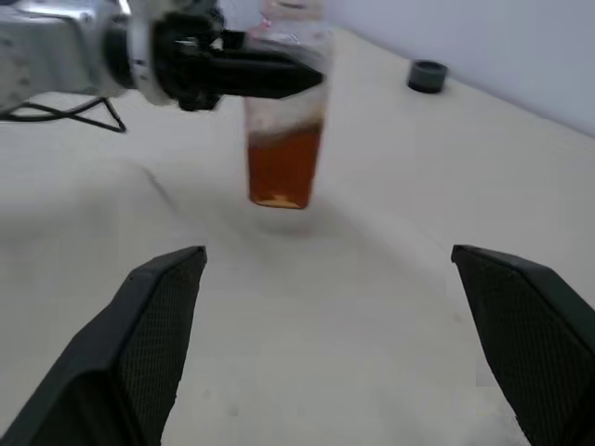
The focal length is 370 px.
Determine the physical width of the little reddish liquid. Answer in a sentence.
A grasp on the little reddish liquid requires a jaw opening of about 5.3 cm.
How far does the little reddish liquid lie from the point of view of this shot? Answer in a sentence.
The little reddish liquid has a depth from the camera of 27.7 cm.
